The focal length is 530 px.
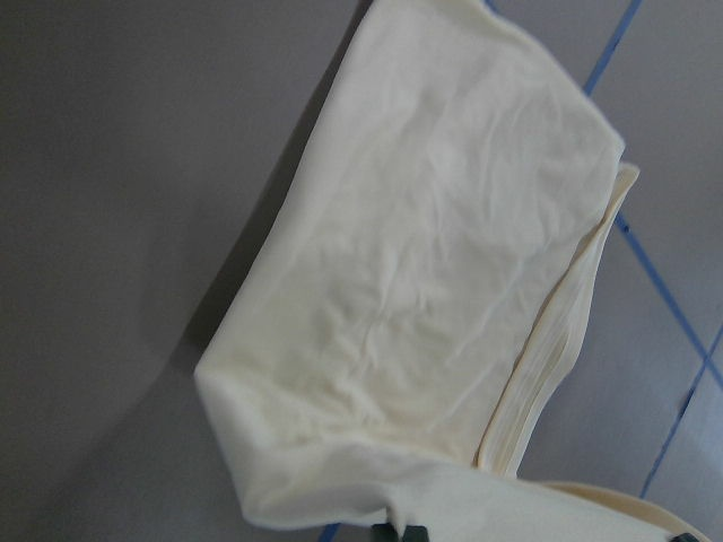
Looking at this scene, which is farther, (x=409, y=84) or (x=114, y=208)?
(x=409, y=84)

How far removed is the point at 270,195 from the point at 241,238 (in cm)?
2.7

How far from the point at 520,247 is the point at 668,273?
0.739 ft

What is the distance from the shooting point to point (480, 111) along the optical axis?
12.98 inches

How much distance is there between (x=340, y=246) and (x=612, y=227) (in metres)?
0.264

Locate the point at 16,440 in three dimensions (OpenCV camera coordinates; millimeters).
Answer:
(-149, 72, 225)

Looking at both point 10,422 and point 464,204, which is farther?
point 464,204

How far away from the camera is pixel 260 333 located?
0.276 m

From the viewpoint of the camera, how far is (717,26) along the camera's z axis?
474mm

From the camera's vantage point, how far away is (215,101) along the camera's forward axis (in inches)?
9.61

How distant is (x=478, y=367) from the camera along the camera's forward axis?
0.375 metres

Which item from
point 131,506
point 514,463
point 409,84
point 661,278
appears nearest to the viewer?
point 131,506

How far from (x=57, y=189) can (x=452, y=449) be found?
0.966 feet

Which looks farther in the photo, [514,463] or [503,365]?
[514,463]

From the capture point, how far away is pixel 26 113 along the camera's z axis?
0.205m

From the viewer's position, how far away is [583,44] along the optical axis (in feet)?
1.229

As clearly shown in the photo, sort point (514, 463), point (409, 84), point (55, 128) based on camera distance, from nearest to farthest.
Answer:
point (55, 128), point (409, 84), point (514, 463)

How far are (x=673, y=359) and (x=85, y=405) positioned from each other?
549 mm

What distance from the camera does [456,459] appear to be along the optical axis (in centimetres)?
37.9

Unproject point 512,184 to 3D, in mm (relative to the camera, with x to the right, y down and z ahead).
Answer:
(102, -61, 357)

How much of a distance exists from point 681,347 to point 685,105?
0.816 feet

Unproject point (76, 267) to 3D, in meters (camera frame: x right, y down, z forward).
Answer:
(-0.123, -0.003, 0.225)

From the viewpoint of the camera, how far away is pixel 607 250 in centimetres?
43.7
